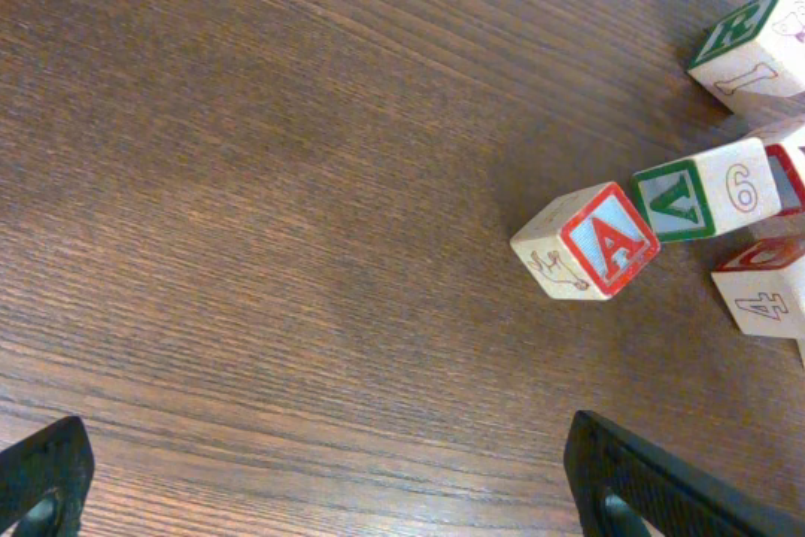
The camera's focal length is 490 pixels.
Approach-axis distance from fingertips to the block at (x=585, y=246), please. The block at (x=585, y=246) is 3.0 in ahead.
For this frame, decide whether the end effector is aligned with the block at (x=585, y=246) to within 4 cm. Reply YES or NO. NO.
